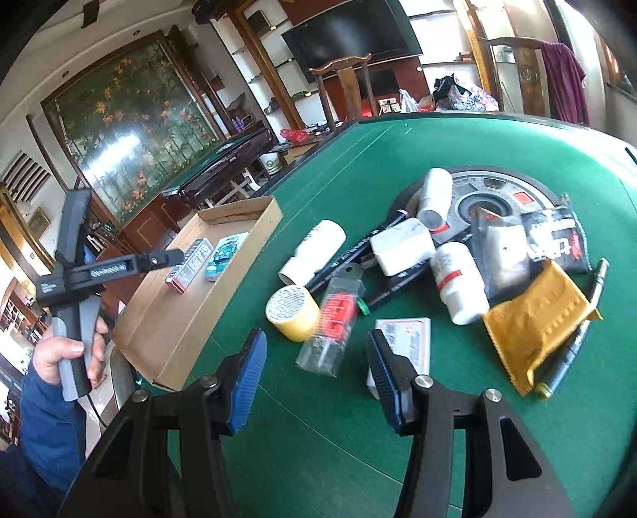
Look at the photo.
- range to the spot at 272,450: 149 mm
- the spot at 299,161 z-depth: 574 mm
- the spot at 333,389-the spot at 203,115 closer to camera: the spot at 333,389
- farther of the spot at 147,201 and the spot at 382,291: the spot at 147,201
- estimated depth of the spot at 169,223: 2529 mm
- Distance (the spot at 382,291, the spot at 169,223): 3005 mm
